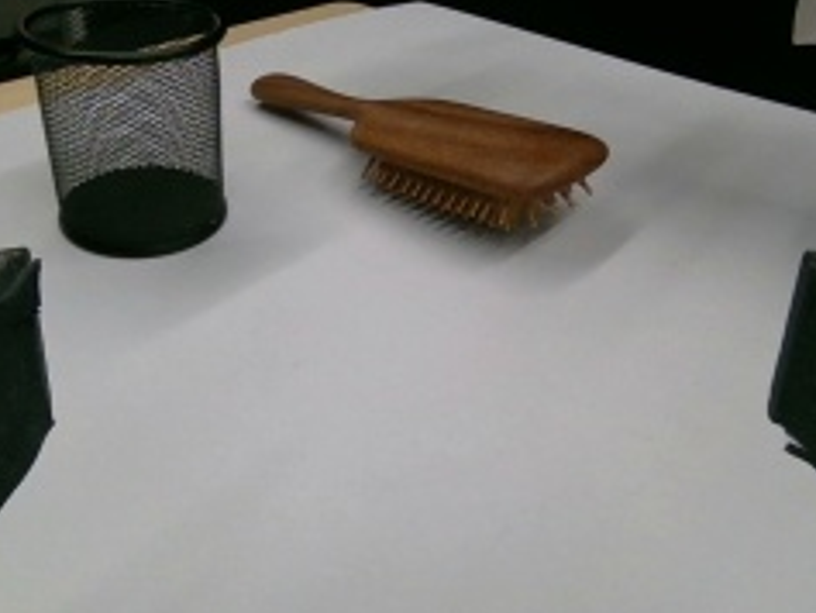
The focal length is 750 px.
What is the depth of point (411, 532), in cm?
23.9
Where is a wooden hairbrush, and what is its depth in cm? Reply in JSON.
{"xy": [476, 163], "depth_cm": 36.7}
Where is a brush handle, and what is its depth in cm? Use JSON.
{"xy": [287, 94], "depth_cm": 47.6}
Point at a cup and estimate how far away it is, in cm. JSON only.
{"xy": [91, 77], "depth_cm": 30.0}
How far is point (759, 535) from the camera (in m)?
0.25
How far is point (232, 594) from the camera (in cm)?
21.7
